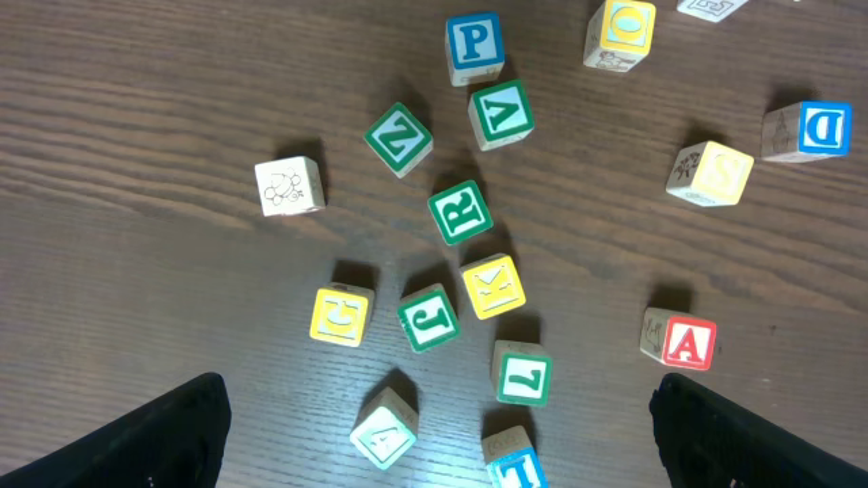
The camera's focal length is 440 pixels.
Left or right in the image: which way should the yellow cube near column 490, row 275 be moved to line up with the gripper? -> Left.
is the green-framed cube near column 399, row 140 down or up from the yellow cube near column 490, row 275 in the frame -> Up.
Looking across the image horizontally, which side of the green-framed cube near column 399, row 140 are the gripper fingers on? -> Right.
